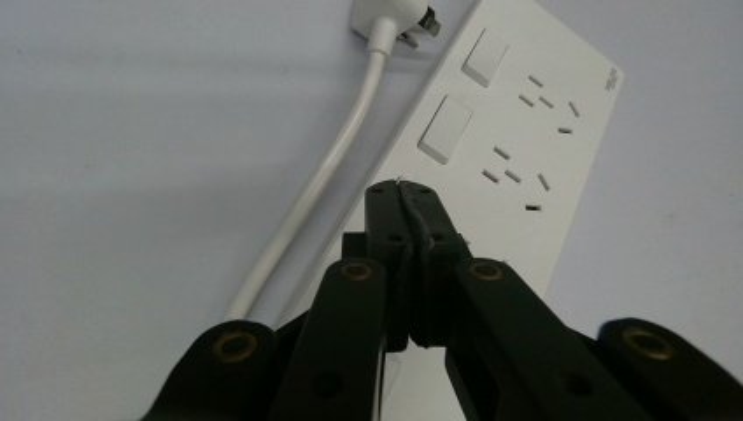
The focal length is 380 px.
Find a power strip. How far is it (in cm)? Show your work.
Pixel: (498, 135)
Endpoints: (430, 82), (586, 179)
Size in pixels = √((586 − 430)² + (179 − 82)²) = 184 px
True size ≈ 8.4 cm
Distance = focal length × true size / size in pixels = 380 × 8.4 / 184 = 17.3 cm
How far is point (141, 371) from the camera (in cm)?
12.9
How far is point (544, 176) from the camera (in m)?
0.17
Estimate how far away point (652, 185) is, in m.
0.22
